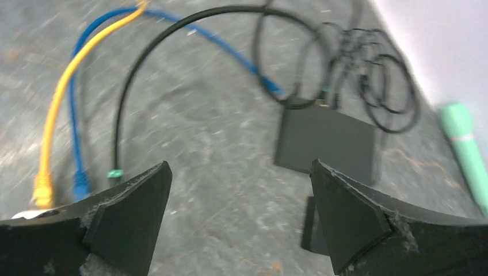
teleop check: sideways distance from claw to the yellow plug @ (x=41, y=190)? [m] Left: 0.185 m.
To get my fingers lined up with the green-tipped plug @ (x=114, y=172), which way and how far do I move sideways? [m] Left: 0.127 m.
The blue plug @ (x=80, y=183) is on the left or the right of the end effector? Left.
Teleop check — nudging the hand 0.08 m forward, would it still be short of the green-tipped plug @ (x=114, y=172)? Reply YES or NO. NO.
